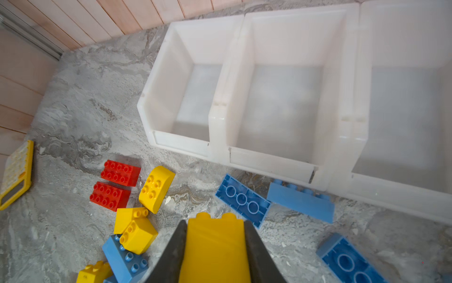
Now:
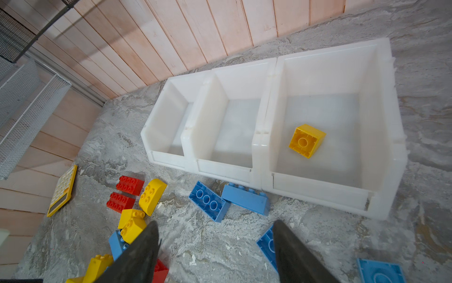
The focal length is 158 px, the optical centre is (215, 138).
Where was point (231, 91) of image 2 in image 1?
[264, 52]
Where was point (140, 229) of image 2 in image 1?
[148, 235]
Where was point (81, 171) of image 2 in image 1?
[41, 149]
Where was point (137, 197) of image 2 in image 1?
[133, 189]
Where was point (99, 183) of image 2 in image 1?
[73, 167]
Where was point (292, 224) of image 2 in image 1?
[355, 230]
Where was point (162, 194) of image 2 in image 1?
[170, 187]
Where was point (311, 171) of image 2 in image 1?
[378, 166]
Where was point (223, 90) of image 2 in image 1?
[255, 49]
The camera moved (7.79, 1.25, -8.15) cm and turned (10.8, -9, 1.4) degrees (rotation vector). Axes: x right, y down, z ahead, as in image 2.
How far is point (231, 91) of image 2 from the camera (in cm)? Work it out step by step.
Match in image 1: (264, 52)
Lens distortion: small, but non-square pixels can throw off triangulation
Depth: about 32.7 cm
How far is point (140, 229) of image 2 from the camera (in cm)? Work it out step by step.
Match in image 1: (148, 235)
Lens distortion: small, but non-square pixels can throw off triangulation
Depth: about 29.0 cm
